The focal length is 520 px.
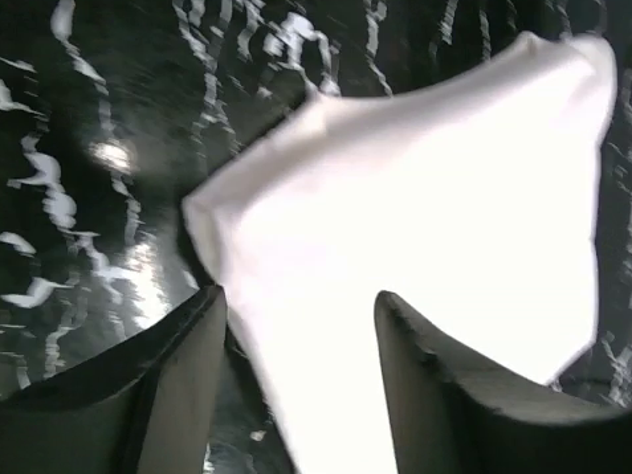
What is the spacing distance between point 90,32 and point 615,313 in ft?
1.44

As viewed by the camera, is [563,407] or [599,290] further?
[599,290]

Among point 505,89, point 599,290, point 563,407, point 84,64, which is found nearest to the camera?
point 563,407

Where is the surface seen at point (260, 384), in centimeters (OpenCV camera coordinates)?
(-2.8, 7.4, 25.7)

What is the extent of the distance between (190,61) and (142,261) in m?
0.08

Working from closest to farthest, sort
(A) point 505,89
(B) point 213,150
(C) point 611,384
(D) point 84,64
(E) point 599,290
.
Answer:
(D) point 84,64
(B) point 213,150
(A) point 505,89
(E) point 599,290
(C) point 611,384

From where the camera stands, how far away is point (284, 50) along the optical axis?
0.23 meters

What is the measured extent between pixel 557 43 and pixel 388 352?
277 mm

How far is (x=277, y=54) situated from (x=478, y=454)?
19.7cm

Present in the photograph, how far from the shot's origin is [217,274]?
21.1 cm

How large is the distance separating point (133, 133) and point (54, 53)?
3.8 centimetres

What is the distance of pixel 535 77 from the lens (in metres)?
0.28

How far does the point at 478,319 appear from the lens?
28.7 cm

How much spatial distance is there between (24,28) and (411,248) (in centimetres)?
17.8

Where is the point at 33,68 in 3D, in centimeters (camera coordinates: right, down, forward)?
(-9.8, -5.9, 17.7)

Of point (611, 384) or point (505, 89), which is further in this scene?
point (611, 384)

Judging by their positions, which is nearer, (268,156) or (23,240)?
(23,240)

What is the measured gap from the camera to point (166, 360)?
9.1 cm

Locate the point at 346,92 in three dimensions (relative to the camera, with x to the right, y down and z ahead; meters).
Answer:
(0.014, -0.069, 0.247)

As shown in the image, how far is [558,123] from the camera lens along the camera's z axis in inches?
11.44

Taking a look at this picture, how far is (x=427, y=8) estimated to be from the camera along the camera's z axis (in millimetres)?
261

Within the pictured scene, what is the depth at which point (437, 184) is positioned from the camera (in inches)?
9.75

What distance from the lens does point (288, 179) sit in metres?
0.22
